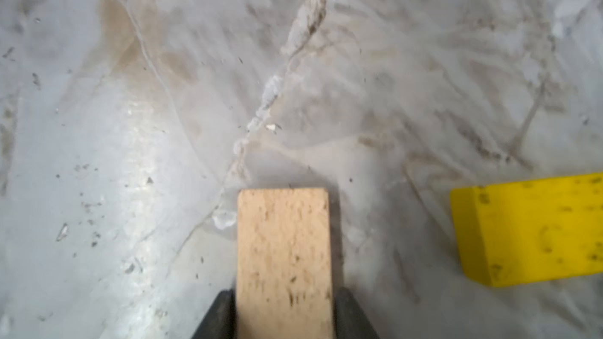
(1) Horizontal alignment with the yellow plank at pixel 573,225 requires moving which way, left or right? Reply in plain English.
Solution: In the photo, the yellow plank at pixel 573,225 is found to the right of the gripper.
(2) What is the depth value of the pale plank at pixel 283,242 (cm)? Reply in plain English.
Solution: The camera is separated from the pale plank at pixel 283,242 by 8.9 cm.
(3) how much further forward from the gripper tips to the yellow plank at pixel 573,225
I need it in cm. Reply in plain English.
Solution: The forward offset of the yellow plank at pixel 573,225 from the gripper's fingertips along the gripper's pointing direction is 1.1 cm.
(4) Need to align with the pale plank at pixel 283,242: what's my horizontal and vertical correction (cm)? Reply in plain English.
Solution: For the TCP to aim directly at the pale plank at pixel 283,242, the required in-plane correction is 0.1 cm left and 2.2 cm up.
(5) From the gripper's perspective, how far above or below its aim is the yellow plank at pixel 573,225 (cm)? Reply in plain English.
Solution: For the arm to point straight at the yellow plank at pixel 573,225, its up/down shift in the gripper's own frame is 2.3 cm up.
